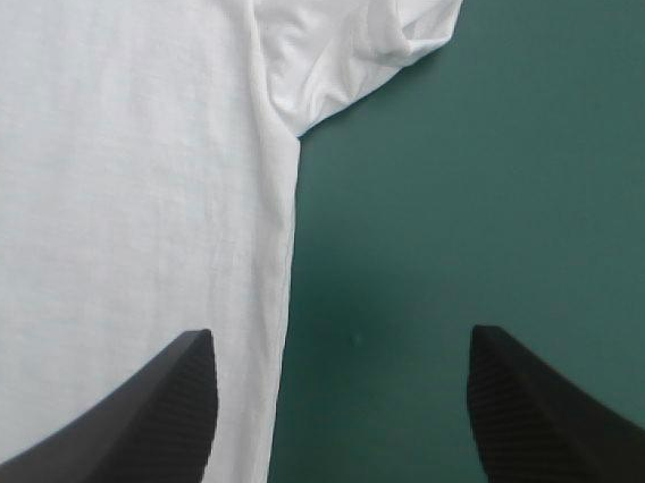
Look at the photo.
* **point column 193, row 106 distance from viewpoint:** 23.8cm.
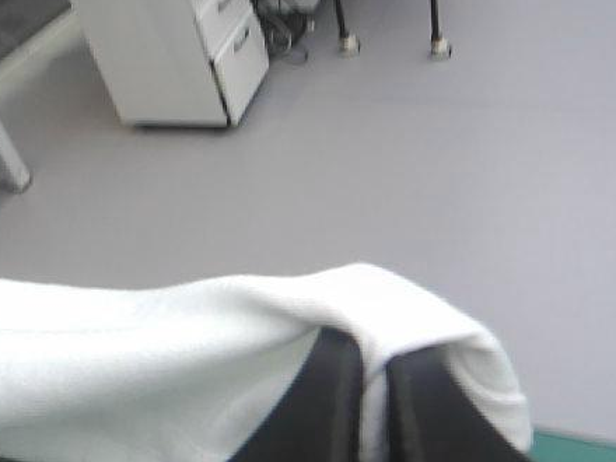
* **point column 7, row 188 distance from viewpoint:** 229.7cm.
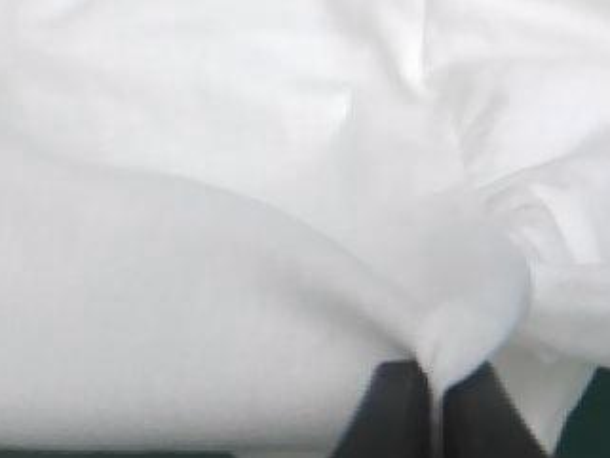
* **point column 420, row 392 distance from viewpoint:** 10.8cm.
